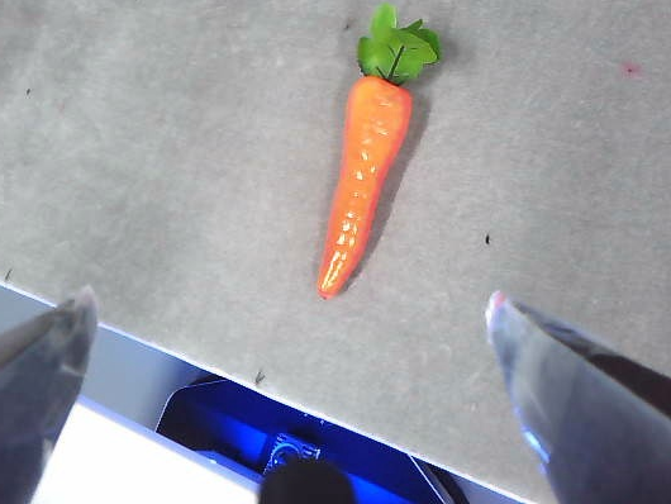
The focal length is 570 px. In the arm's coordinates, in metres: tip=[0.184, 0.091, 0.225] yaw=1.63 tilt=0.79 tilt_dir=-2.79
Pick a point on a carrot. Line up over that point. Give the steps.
Carrot: pixel (367, 179)
Going straight down, the gripper lands at: (399, 379)
Offset right in the picture ≈ -0.008 m
Offset up in the picture ≈ 0.115 m
Picture right, in the arm's axes = (cos(yaw), sin(yaw)) = (cos(1.63), sin(1.63)) = (-0.059, 0.998)
Picture up, in the arm's axes = (-sin(yaw), cos(yaw)) = (-0.998, -0.059)
Move = offset right * picture right + offset up * picture up = -0.008 * (-0.059, 0.998) + 0.115 * (-0.998, -0.059) = (-0.114, -0.015) m
Target = tip + move = (0.184, 0.091) + (-0.114, -0.015) = (0.070, 0.076) m
Distance to move = sqrt((-0.114)^2 + (-0.015)^2) = 0.115 m
Lined up before moving (within 0.02 m)? 0.115 >= 0.02, so no
